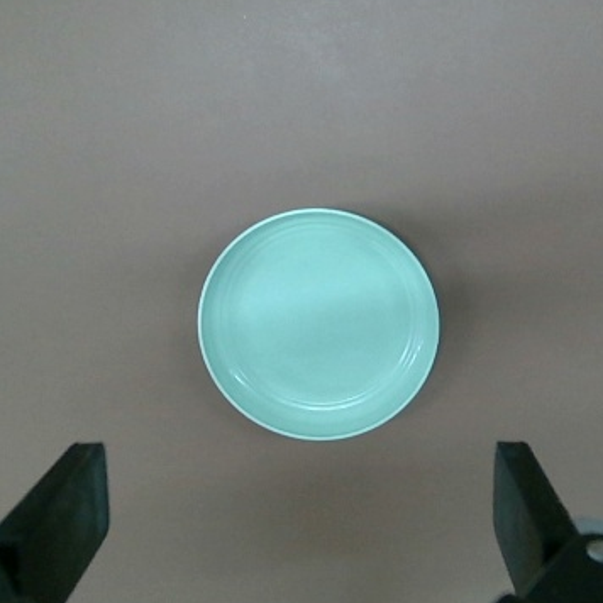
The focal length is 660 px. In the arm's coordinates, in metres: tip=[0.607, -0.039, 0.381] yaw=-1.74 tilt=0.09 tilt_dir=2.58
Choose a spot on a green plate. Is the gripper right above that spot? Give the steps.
Green plate: at (317, 322)
Going straight down, the gripper lands at: (348, 203)
Error right in the picture ~ -0.027 m
Error up in the picture ~ -0.101 m
Picture right, in the arm's axes = (cos(yaw), sin(yaw)) = (cos(-1.74), sin(-1.74)) = (-0.168, -0.986)
Picture up, in the arm's axes = (-sin(yaw), cos(yaw)) = (0.986, -0.168)
Move = error right * picture right + error up * picture up = -0.027 * (-0.168, -0.986) + (-0.101) * (0.986, -0.168) = (-0.095, 0.044) m
Target = tip + move = (0.607, -0.039) + (-0.095, 0.044) = (0.512, 0.005) m
Distance to move = sqrt((-0.095)**2 + 0.044**2) = 0.105 m
Lined up (within 0.02 m)? 0.105 >= 0.02, so no
